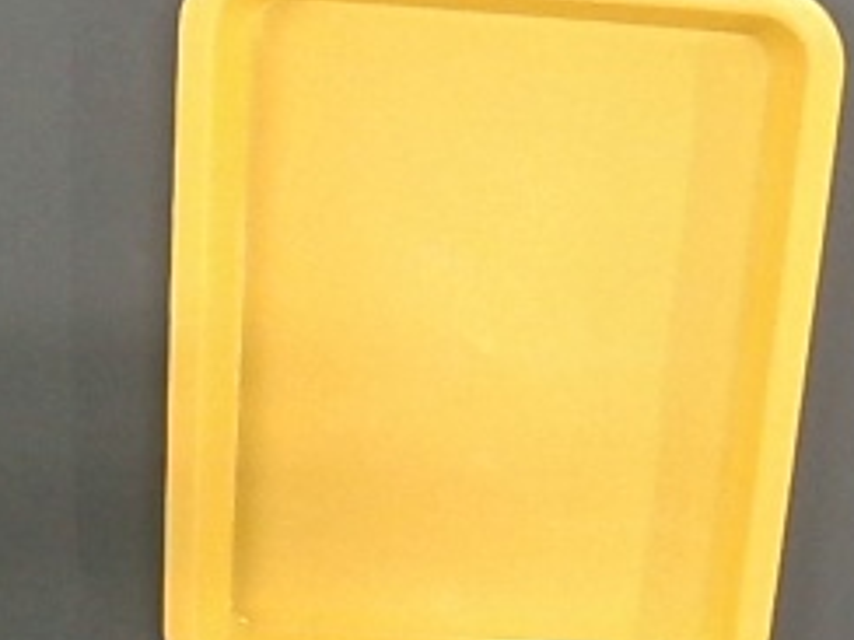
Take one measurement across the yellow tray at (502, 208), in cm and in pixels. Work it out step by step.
Actual size ≈ 26.3 cm
Edges: (172, 315), (803, 364)
Apparent size = √((803 − 172)² + (364 − 315)²) = 633 px
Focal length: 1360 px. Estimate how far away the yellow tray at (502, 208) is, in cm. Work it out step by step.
Distance = focal length × actual size ÷ apparent size = 1360 × 26.3 ÷ 633 = 56.5 cm
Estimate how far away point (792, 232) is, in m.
0.551
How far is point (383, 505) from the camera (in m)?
0.607
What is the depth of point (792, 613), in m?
0.617
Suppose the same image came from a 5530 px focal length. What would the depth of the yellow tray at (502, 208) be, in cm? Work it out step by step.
Distance = focal length × actual size ÷ apparent size = 5530 × 26.3 ÷ 633 = 229.8 cm
